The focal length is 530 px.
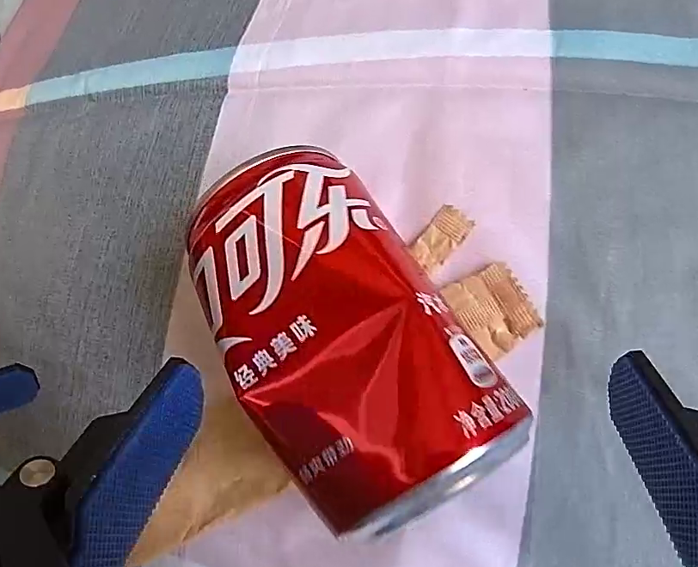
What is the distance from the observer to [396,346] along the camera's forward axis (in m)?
0.111

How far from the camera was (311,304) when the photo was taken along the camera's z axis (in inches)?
4.74

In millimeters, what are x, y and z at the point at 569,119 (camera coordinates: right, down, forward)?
(74, -54, 161)

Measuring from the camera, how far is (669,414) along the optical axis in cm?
8.2

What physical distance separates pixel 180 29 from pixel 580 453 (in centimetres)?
25.1

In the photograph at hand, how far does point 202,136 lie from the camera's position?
0.688 ft

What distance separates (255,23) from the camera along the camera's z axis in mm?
217

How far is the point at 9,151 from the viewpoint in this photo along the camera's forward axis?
0.851 ft

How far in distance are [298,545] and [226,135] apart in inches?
6.10

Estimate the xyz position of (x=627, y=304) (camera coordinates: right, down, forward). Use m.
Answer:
(0.082, 0.008, 0.143)

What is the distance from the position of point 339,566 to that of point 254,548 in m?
0.030

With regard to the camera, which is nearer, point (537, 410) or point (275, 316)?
point (275, 316)

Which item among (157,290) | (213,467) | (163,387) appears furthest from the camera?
(157,290)

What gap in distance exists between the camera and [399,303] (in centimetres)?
11.4

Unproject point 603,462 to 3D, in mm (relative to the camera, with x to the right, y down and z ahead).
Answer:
(71, 54, 135)

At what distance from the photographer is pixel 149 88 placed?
22.8 centimetres

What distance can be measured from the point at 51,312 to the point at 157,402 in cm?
15.2

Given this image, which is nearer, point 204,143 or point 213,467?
point 213,467

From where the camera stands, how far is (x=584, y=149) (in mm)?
158

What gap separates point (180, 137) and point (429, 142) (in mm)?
108

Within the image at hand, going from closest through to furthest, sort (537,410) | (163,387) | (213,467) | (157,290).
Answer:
(163,387), (537,410), (213,467), (157,290)
